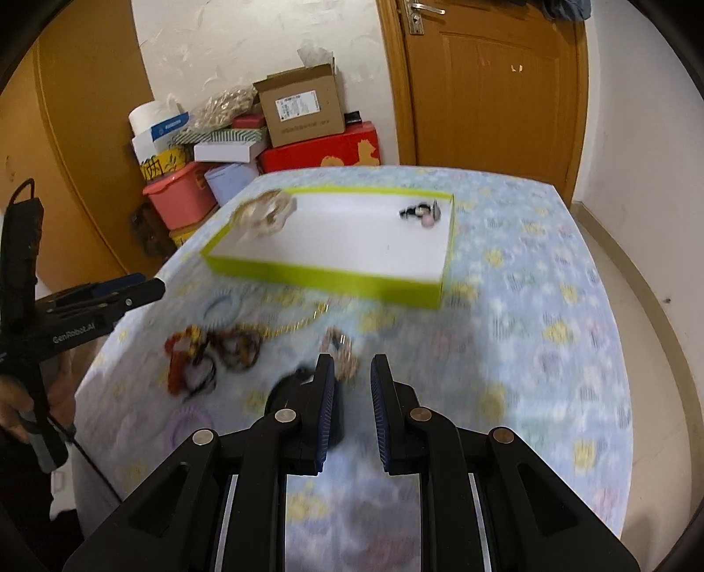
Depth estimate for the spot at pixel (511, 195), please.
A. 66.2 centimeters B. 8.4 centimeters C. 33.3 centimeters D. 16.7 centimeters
C.
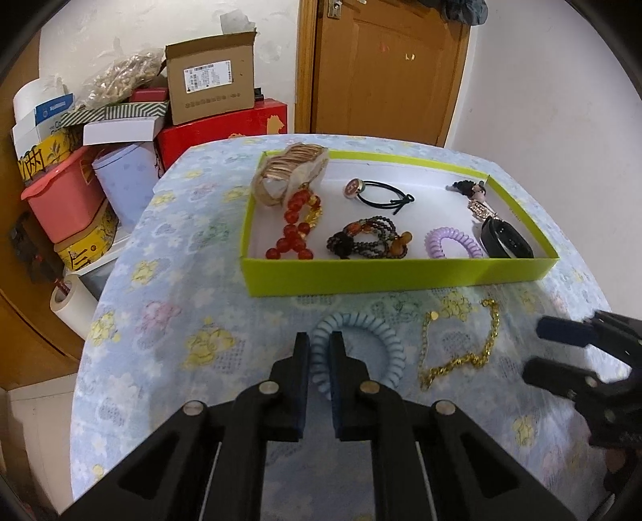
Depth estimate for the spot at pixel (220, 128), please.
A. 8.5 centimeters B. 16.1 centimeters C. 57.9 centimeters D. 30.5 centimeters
C.
